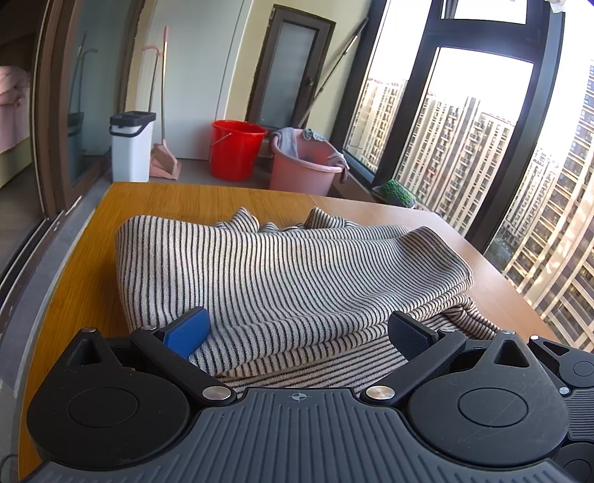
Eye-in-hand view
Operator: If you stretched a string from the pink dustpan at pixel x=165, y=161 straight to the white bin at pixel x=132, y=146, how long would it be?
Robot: 36 cm.
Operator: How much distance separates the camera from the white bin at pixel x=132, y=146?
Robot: 111 cm.
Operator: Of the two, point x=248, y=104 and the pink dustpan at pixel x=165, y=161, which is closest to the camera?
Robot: The pink dustpan at pixel x=165, y=161.
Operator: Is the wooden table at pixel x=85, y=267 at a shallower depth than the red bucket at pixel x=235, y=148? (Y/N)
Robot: Y.
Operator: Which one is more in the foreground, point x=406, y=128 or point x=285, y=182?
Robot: Point x=406, y=128.
